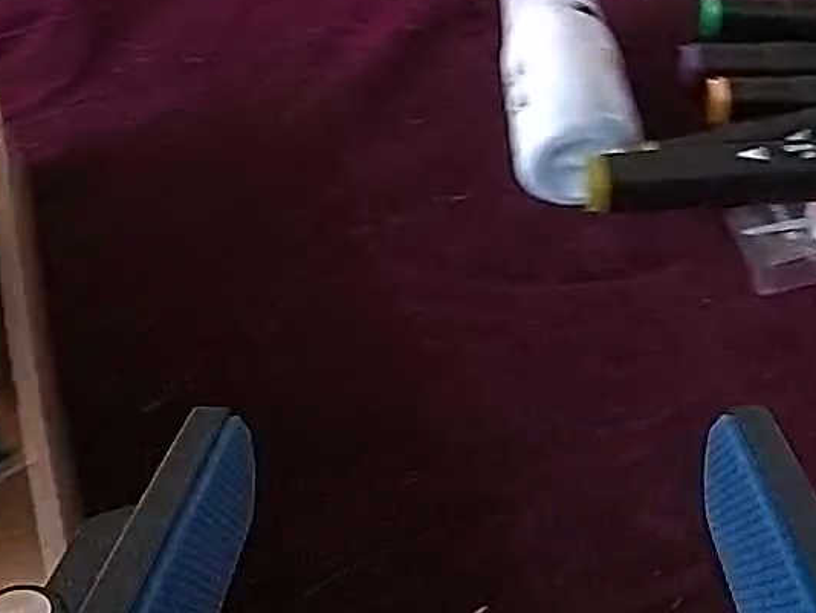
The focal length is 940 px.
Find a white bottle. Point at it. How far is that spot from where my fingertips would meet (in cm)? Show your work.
Where the fingertips would meet: at (469, 438), depth: about 13.1 cm
White bottle: at (572, 106), depth: about 24.3 cm
Ahead = object depth - fingertip depth = 24.3 - 13.1 = 11.2 cm
Right of the fingertips: about 2.7 cm
Down from the fingertips: about -5.8 cm
Distance = sqrt(ahead^2 + right^2 + down^2) = sqrt(11.2^2 + 2.7^2 + (-5.8)^2) = 12.9 cm
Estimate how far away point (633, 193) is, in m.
0.234
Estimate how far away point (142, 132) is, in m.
0.296
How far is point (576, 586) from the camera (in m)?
0.188
